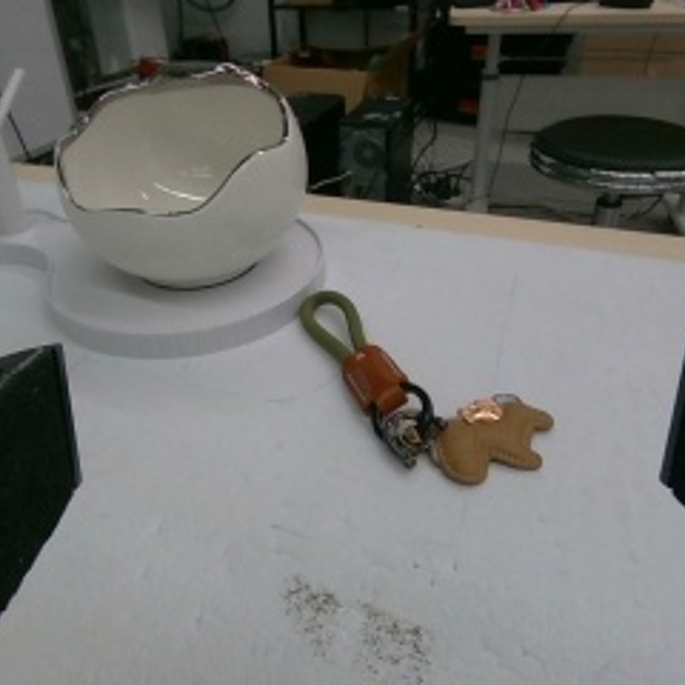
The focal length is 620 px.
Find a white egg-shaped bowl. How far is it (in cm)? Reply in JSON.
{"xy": [184, 155], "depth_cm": 39.0}
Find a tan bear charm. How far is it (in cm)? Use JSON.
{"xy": [486, 435], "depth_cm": 25.9}
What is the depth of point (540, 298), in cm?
35.7
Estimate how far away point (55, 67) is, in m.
2.418
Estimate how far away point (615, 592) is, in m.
0.203
